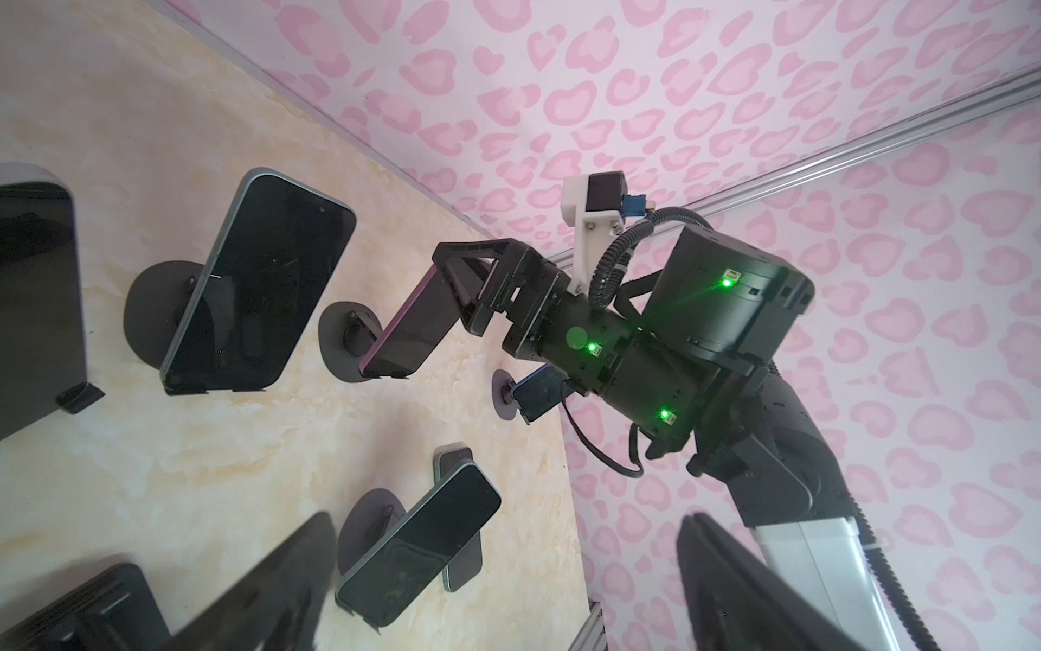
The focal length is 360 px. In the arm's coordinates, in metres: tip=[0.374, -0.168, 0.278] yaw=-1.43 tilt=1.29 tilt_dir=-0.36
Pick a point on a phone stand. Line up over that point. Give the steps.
Phone stand: at (160, 290)
Going straight down, the gripper lands at: (108, 550)
Offset right in the image ≈ -0.036 m, after correcting for the viewing angle (in raw pixels, the point is right of the landing spot)
Offset up in the image ≈ 0.150 m
Image right, in the arm's axes = (cos(yaw), sin(yaw)) = (cos(-1.43), sin(-1.43)) = (0.140, -0.990)
Image up, in the arm's axes = (-sin(yaw), cos(yaw)) = (0.990, 0.140)
Move = offset right × image right + offset up × image up = -0.036 × (0.140, -0.990) + 0.150 × (0.990, 0.140) = (0.143, 0.057) m
Target = tip + move = (0.374, -0.168) + (0.143, 0.057) = (0.517, -0.111) m
Length of the move = √(0.143² + 0.057²) = 0.154 m
Lined up before the move (within 0.02 m)? 0.154 ≥ 0.02, so no
